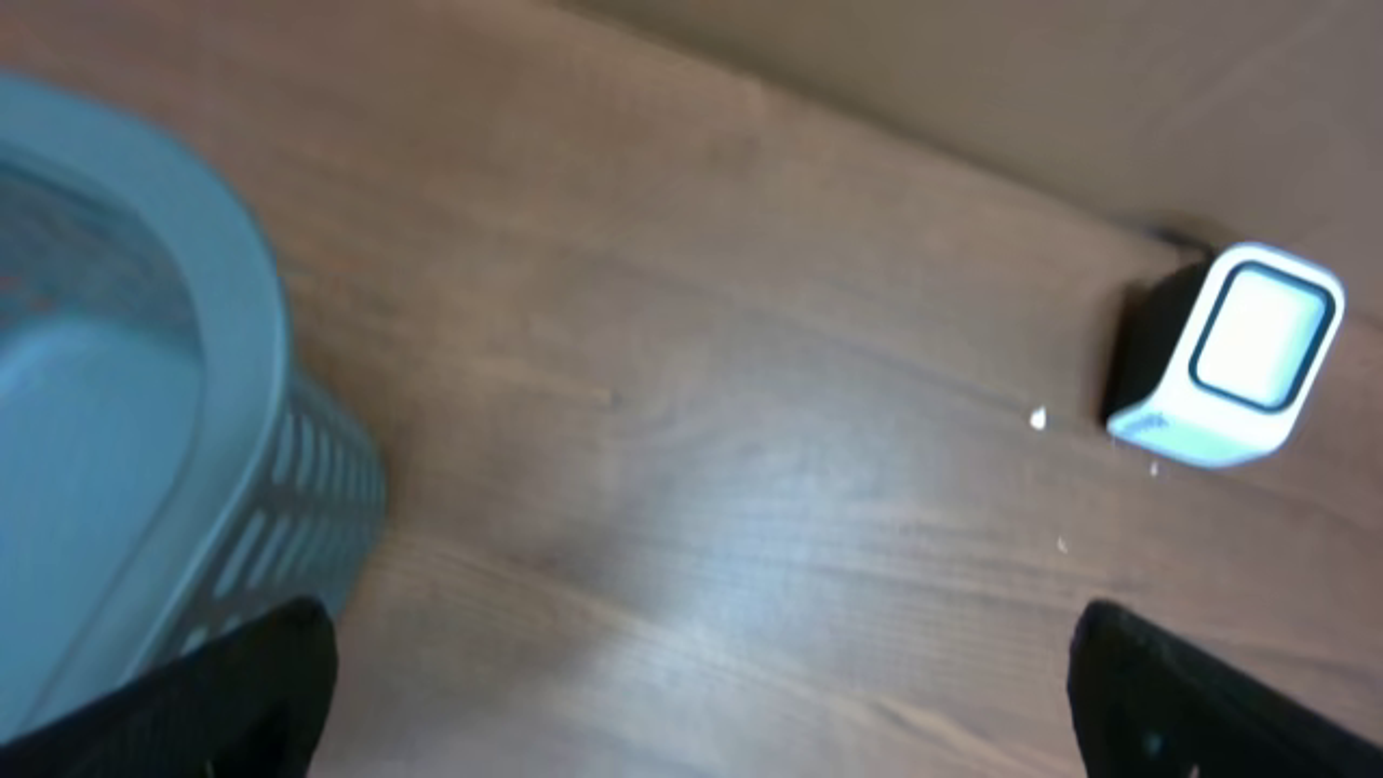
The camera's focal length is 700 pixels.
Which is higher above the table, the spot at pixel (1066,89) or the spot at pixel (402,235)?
spot at pixel (1066,89)
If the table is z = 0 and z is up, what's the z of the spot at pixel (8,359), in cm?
1.8
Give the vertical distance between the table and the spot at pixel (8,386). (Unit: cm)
1.6
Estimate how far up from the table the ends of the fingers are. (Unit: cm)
33.9
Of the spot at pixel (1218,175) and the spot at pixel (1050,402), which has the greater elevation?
spot at pixel (1218,175)
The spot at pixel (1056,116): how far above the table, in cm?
6.7
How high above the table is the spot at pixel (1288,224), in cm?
5.8
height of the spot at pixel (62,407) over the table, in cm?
1.7
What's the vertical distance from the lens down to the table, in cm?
43.8
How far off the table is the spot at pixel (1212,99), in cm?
12.2
